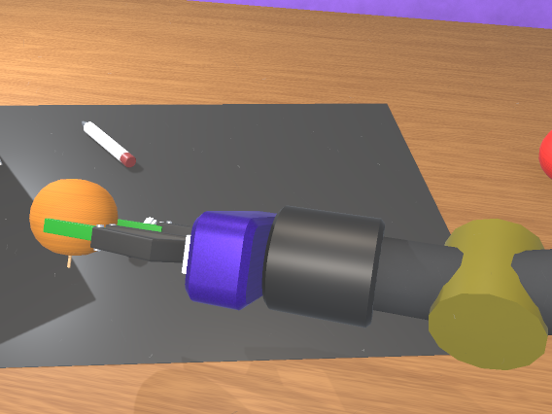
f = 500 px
What distance separates the marker at (109,144) from the camera (mm)?

630 mm from the camera.

Depth to point (226,287), please. Give it in mm.

It's roughly 290 mm from the lens.

How far back from point (524,341) is point (85,230) along the optical axis (mm)?

By about 56 mm.

how far apart the marker at (109,144) and point (85,230)
Give it in mm.

approx 308 mm

the depth at point (440,296) (mm)?

Close to 302 mm.

